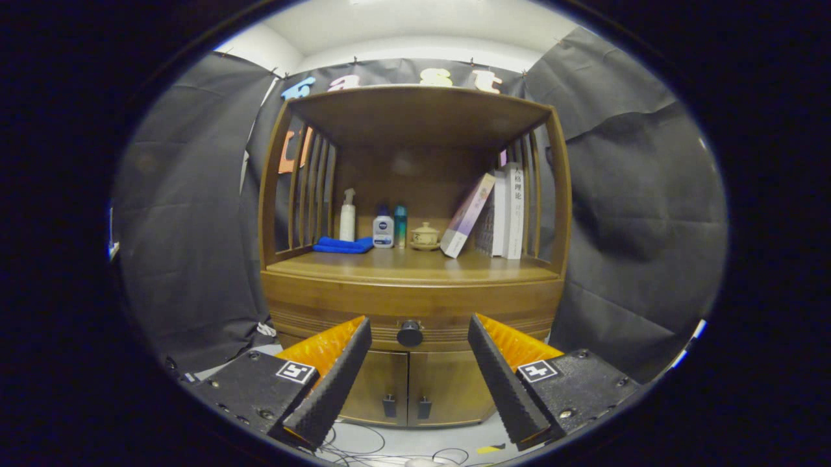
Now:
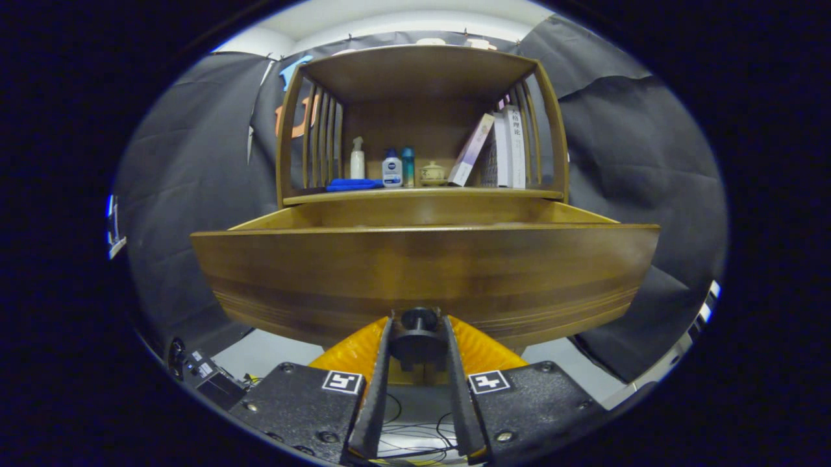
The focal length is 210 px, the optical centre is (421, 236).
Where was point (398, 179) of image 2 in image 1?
[389, 240]
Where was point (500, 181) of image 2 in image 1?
[494, 251]
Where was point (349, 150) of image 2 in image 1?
[340, 201]
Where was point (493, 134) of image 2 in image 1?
[492, 198]
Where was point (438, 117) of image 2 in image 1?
[435, 170]
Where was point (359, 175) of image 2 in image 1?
[349, 233]
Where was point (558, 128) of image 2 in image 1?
[565, 201]
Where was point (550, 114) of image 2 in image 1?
[559, 182]
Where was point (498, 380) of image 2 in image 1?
on the gripper
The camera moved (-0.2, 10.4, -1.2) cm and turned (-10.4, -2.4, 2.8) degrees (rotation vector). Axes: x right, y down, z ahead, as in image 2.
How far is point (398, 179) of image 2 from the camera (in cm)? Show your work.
Match in image 1: (389, 240)
Lens distortion: too large to triangulate
Depth by eye ≈ 61.0 cm
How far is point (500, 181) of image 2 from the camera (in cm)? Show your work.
Match in image 1: (494, 251)
Lens distortion: too large to triangulate
Depth by eye ≈ 49.8 cm
